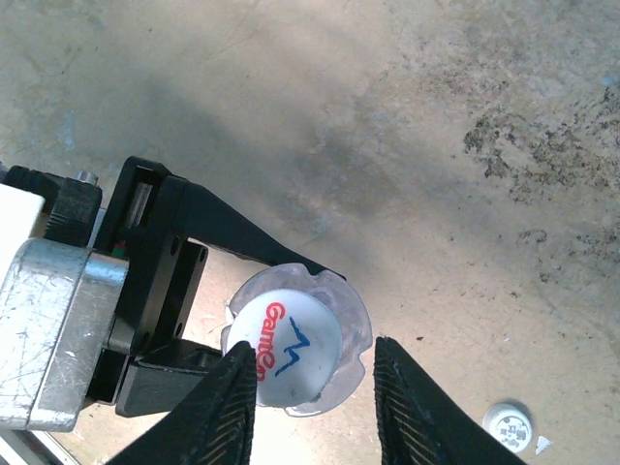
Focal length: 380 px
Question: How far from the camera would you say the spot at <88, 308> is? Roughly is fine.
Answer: Around 9cm.

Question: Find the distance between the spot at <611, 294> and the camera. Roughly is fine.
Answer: It's 28cm away.

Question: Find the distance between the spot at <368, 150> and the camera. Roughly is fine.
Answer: Roughly 30cm from the viewpoint.

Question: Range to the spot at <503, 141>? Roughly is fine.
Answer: Its depth is about 30cm.

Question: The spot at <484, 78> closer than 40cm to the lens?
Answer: Yes.

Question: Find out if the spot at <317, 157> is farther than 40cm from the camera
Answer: No.

